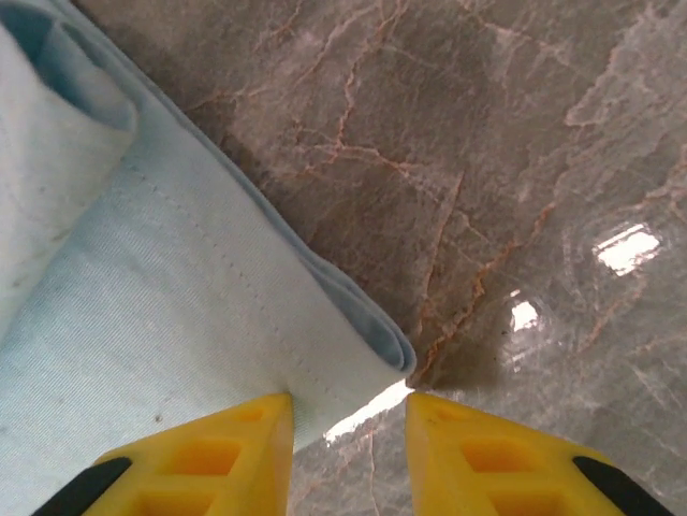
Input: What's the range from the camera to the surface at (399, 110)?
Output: 77 millimeters.
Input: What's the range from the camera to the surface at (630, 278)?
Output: 83 millimeters.
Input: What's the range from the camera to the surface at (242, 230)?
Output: 87 millimeters.
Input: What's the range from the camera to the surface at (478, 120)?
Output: 76 millimeters.
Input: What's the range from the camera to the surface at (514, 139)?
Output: 76 millimeters.
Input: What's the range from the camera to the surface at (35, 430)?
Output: 116 millimeters.
